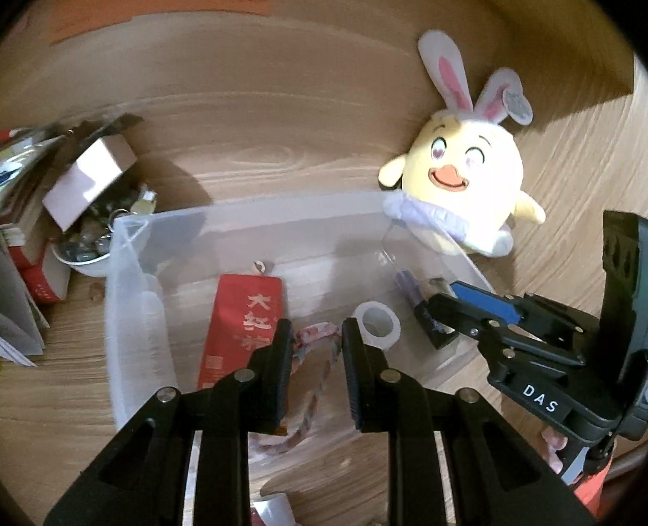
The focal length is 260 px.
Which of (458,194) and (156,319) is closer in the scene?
(156,319)

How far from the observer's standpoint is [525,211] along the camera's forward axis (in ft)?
0.725

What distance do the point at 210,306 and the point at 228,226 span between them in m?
0.068

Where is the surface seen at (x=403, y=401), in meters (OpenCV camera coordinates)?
(0.023, 0.040, 0.065)

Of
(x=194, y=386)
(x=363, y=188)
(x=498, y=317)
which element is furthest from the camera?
(x=363, y=188)

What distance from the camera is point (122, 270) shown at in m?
0.119

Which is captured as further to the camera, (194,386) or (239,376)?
(194,386)

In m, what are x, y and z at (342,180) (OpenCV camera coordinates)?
(0.025, -0.109, 0.329)

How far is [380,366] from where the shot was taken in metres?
0.086

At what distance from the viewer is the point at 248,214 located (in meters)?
0.178

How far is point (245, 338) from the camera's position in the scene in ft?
0.564

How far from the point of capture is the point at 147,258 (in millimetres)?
160

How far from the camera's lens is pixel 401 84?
0.245 meters

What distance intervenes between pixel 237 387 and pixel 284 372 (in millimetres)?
18

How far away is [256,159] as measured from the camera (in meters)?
0.254

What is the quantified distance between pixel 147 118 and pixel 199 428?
24.0 cm

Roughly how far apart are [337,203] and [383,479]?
0.728ft

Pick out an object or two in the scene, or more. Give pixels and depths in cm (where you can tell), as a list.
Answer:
- white tape roll (379, 322): 20.2 cm
- red packet (244, 326): 18.0 cm
- small carton (88, 179)
- purple tube (425, 314)
- white bowl (83, 254)
- pink patterned strip (315, 339): 12.9 cm
